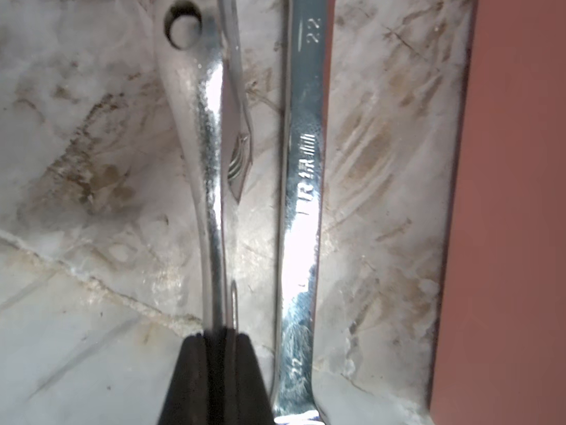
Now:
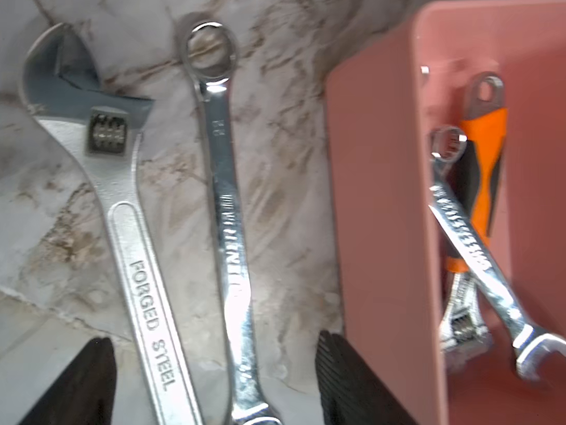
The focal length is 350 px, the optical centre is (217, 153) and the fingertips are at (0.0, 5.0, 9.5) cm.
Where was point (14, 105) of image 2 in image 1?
out of view
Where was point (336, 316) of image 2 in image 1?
[428, 308]
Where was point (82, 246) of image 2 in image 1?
[104, 184]
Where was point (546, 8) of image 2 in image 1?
out of view
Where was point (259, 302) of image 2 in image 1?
[333, 281]
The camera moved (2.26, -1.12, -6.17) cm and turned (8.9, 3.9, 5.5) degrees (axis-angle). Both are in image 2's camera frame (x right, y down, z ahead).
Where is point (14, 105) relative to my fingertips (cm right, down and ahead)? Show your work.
In image 1: out of view, so can't triangulate
Estimated depth ~ 17.9 cm
Right of the camera ~ -10.4 cm
Down from the camera ~ -2.3 cm
Offset = (right, down, depth) - fingertips = (-10.4, -2.3, 17.9) - (0.0, 5.0, 9.5) = (-10.4, -7.3, 8.4) cm
If I closed now, would that point be between the fingertips? no
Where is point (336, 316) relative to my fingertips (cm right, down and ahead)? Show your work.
In image 1: (428, 308)
Lens distortion: small
With the camera's turn undone = (428, 308) rotated by (-8.9, -3.9, -5.5) degrees = (429, 349)
Parallax in x = 429 - 336 = 93 px
Pixels from centre = 429 - 217 = 212 px
Depth = (focal length * move right - pixels from centre * move ahead) / parallax = (350 * 2.26 - 212 * (-6.17)) / 93 = (791 - (-1308.04)) / 93 = 2099.04 / 93 = 22.6 cm
Right of the camera ~ 7.7 cm
Down from the camera ~ 9.9 cm
Offset = (right, down, depth) - fingertips = (7.7, 9.9, 22.6) - (0.0, 5.0, 9.5) = (7.7, 4.9, 13.1) cm
If I closed now, would that point be between the fingertips? no
